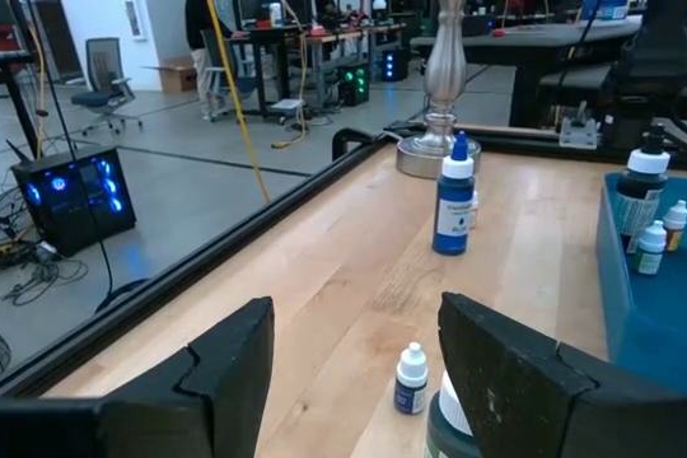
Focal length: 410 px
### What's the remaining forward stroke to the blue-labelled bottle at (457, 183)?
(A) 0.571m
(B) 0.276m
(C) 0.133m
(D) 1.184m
(B) 0.276m

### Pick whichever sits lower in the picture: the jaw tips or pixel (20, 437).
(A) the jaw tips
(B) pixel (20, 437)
(B) pixel (20, 437)

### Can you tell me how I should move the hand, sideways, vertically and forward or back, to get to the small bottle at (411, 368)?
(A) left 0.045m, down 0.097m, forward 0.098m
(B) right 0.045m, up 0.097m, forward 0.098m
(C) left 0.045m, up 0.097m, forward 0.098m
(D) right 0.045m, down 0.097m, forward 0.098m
(D) right 0.045m, down 0.097m, forward 0.098m

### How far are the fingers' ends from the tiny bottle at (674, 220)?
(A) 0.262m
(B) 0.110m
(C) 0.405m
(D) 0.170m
(C) 0.405m

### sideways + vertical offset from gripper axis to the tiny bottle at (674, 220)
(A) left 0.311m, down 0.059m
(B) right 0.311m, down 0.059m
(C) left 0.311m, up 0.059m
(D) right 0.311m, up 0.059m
(B) right 0.311m, down 0.059m

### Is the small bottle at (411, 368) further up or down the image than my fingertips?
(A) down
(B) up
(A) down

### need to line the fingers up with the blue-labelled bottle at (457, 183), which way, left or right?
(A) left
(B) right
(B) right

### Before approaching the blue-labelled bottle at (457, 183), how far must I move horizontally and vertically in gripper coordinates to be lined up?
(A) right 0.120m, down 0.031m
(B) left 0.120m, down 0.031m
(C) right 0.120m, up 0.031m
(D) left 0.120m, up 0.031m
(A) right 0.120m, down 0.031m

